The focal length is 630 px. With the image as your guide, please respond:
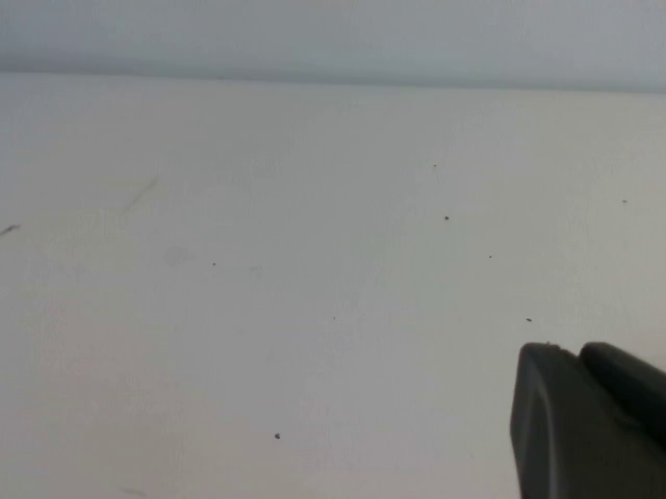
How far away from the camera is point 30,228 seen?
0.427m

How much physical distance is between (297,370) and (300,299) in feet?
0.194

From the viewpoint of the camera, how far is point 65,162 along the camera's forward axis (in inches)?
20.07

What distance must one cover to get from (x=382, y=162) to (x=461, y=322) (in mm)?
210

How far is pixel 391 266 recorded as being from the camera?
0.403 metres

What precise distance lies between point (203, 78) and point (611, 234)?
1.438ft

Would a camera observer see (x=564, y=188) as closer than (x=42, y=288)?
No

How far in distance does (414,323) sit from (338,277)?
61mm

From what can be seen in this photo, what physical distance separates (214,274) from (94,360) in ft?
0.301

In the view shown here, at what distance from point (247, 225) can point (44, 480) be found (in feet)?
0.718

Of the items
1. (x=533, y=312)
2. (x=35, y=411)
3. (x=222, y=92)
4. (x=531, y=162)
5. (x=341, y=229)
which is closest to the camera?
(x=35, y=411)

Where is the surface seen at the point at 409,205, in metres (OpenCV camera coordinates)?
(0.060, -0.044, 0.470)

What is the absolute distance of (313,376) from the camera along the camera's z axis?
32.0cm

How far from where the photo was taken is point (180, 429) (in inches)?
11.40

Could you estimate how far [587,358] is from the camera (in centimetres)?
10.5

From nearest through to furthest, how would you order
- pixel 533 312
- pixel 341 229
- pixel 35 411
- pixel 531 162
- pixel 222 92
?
pixel 35 411, pixel 533 312, pixel 341 229, pixel 531 162, pixel 222 92

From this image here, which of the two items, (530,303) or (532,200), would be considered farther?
(532,200)

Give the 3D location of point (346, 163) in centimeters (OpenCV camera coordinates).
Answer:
(1.4, -8.3, 52.6)

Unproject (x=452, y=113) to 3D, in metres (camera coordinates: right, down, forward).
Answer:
(0.120, -0.147, 0.621)

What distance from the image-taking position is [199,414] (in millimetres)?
297

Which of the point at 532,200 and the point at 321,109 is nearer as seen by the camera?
the point at 532,200

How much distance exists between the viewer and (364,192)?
484mm

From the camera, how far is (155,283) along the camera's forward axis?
1.249 ft
